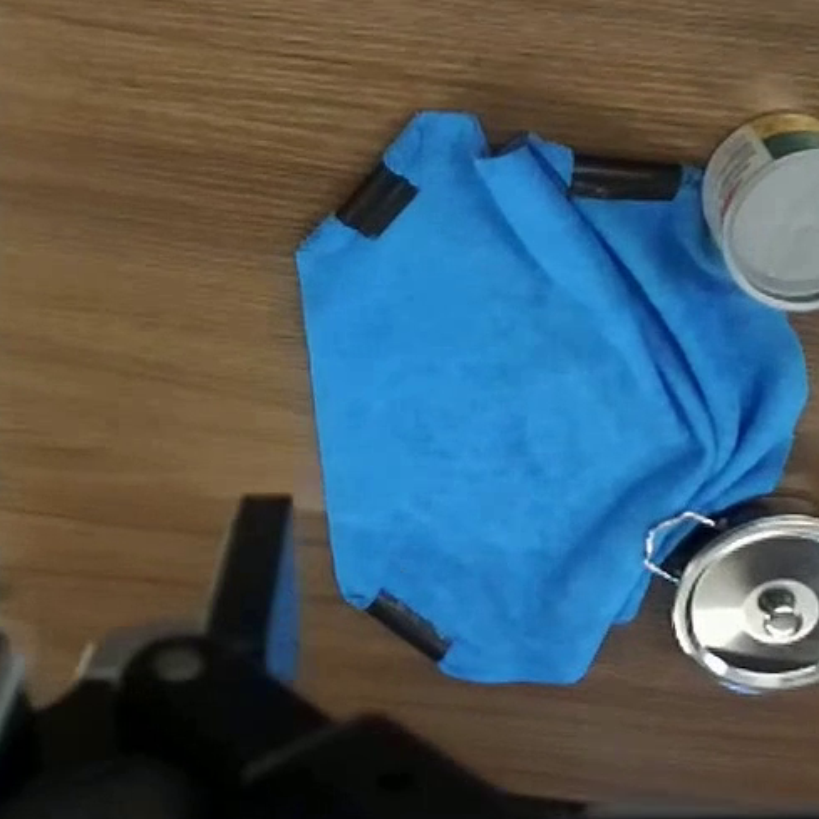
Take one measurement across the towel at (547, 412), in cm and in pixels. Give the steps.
True size ≈ 21.8 cm
Edges: (348, 210), (656, 523)
Size in the image = √((656 - 348)² + (523 - 210)²) = 439 px
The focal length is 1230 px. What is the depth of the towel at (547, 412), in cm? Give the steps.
Distance = focal length × true size / size in the image = 1230 × 21.8 / 439 = 61.1 cm
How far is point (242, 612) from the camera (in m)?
0.127
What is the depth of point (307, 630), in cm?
67.8
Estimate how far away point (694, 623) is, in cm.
63.9
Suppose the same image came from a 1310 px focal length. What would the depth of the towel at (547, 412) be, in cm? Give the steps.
Distance = focal length × true size / size in the image = 1310 × 21.8 / 439 = 65.1 cm
